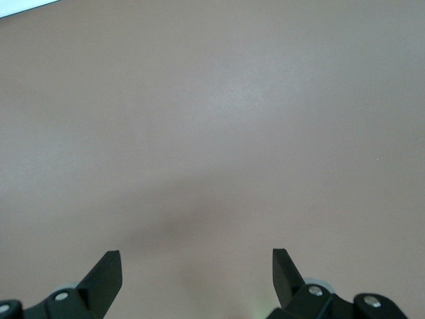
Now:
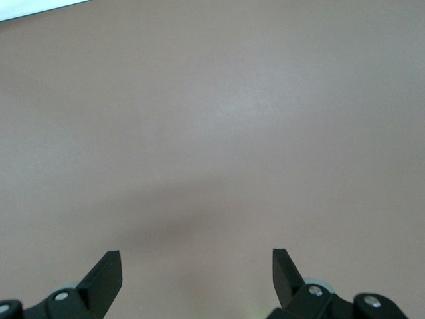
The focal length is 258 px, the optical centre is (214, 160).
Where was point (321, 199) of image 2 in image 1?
[318, 188]
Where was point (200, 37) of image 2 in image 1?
[186, 29]
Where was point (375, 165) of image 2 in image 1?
[372, 151]
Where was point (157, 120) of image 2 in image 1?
[146, 117]
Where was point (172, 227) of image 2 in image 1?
[169, 225]
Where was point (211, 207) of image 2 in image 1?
[206, 203]
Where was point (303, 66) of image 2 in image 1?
[293, 53]
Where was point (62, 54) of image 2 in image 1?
[45, 55]
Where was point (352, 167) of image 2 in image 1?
[348, 154]
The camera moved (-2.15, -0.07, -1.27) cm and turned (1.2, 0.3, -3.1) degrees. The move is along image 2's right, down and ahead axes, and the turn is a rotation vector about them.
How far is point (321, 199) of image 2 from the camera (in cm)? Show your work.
Match in image 1: (318, 188)
Lens distortion: small
Corrected for the turn = (318, 188) rotated by (-1.2, -0.3, 3.1) degrees = (315, 199)
Shift in x = 315 - 321 = -6 px, too small to triangulate
Depth ≈ 66.6 cm
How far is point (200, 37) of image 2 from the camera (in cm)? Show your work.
Match in image 1: (186, 29)
Lens distortion: small
Corrected for the turn = (186, 29) rotated by (-1.2, -0.3, 3.1) degrees = (192, 34)
Shift in x = 192 - 200 = -8 px, too small to triangulate
Depth ≈ 63.5 cm
